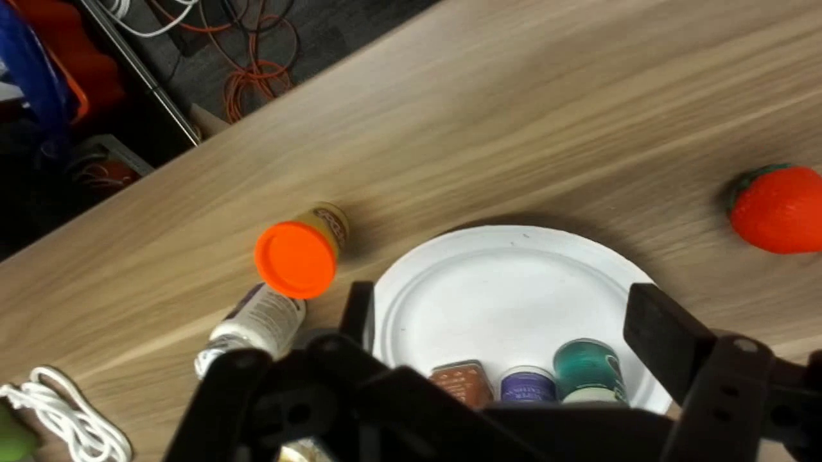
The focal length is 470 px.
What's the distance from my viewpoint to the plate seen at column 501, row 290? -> ~32.7 centimeters.
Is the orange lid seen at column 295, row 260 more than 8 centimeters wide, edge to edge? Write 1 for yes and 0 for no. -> 0
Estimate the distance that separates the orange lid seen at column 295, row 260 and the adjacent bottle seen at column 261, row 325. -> ~5.9 centimeters.
